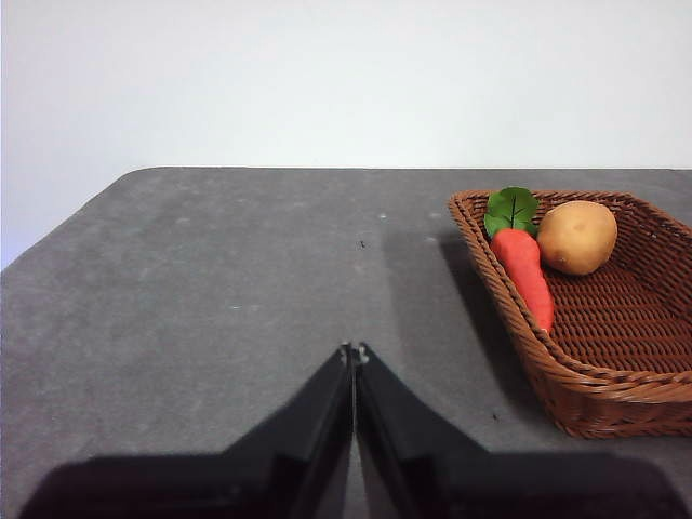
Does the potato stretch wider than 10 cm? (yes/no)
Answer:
no
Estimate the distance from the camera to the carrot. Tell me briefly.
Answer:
Maybe 38.6 cm.
